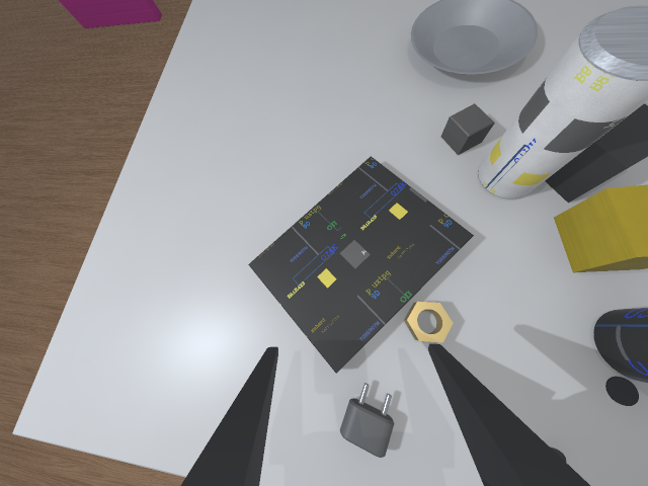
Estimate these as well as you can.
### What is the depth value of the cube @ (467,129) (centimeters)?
Depth: 24.4 centimetres.

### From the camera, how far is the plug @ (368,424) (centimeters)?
It's roughly 18.7 centimetres from the lens.

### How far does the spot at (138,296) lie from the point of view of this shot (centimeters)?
It's roughly 27.0 centimetres from the lens.

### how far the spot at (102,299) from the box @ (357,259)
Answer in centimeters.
~28.8 centimetres

